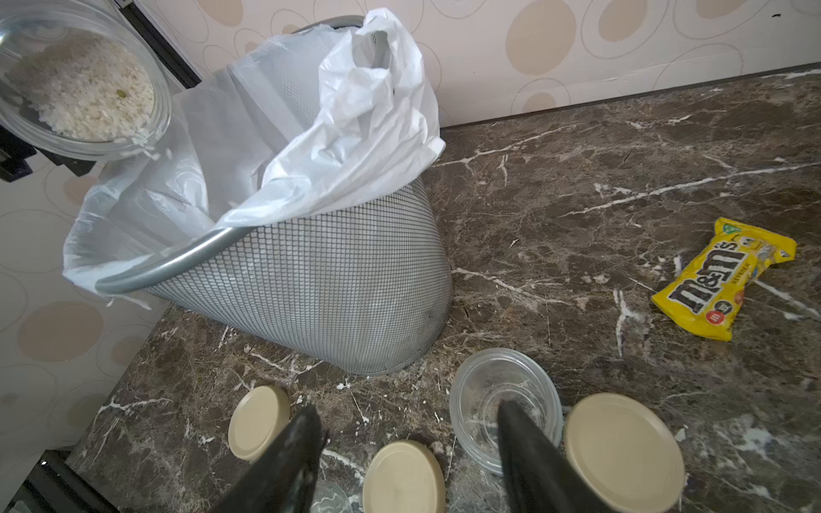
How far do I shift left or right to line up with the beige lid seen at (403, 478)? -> Left 0.3 inches
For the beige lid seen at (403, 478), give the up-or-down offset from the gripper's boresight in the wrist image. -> Down 8.8 inches
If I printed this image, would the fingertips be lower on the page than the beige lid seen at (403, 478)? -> No
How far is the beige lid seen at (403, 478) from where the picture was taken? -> Approximately 11.2 inches
